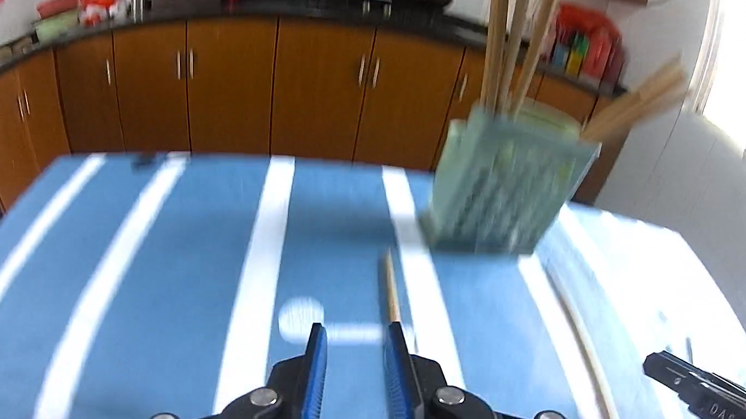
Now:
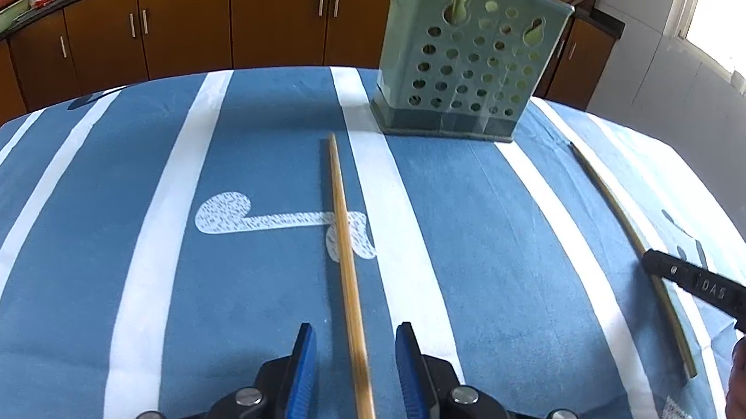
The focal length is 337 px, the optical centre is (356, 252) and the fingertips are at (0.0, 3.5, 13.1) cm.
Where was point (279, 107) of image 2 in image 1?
[339, 213]
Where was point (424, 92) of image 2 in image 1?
[468, 217]
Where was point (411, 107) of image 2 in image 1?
[455, 230]
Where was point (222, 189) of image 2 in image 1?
[299, 295]
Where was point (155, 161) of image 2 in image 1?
[233, 255]
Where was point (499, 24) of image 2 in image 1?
[537, 165]
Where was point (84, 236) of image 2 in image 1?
[172, 318]
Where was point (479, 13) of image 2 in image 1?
[522, 157]
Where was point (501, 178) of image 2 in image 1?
[519, 296]
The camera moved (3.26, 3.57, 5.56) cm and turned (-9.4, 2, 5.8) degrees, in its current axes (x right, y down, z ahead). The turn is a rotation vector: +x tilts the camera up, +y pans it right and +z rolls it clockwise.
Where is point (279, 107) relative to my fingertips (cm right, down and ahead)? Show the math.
In image 1: (339, 213)
Lens distortion: too large to triangulate
Estimated depth: about 26.6 cm
Right of the camera: about -6.7 cm
Down from the camera: about -12.5 cm
From the fingertips = (right, down, depth) - fingertips = (-6.7, -12.5, 26.6) - (0.0, 3.5, 13.1) = (-6.7, -16.0, 13.5) cm
Would closing now pinch that exact spot? no
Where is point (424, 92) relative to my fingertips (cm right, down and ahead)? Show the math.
In image 1: (468, 217)
Lens distortion: too large to triangulate
Estimated depth: about 23.1 cm
Right of the camera: about 5.1 cm
Down from the camera: about -12.1 cm
From the fingertips = (right, down, depth) - fingertips = (5.1, -12.1, 23.1) - (0.0, 3.5, 13.1) = (5.1, -15.6, 10.0) cm
Would closing now pinch that exact spot? no
